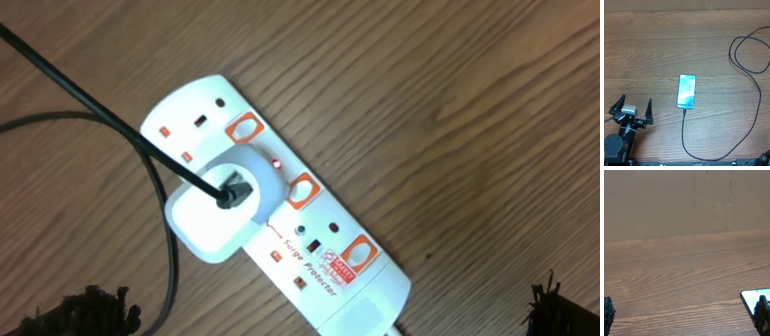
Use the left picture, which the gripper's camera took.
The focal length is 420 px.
1. what is distance of pixel (443,251) to the camera
No need to be exact. Tell me briefly.
Maybe 283 millimetres.
2. Q: distance between pixel (443,251) and the socket at (306,252)? No need to be exact. Tell me briefly.
Estimated: 95 millimetres.
3. Estimate the distance between the camera and pixel (105,53). No need to be exact. Tell me briefly.
That's 314 millimetres.
4. What's the depth of the socket at (306,252) in this frame? No need to be exact. Tell me briefly.
That's 268 millimetres.
5. Tell me the distance from the viewpoint to pixel (594,25). No need to be exact. Tell me briefly.
It's 272 millimetres away.
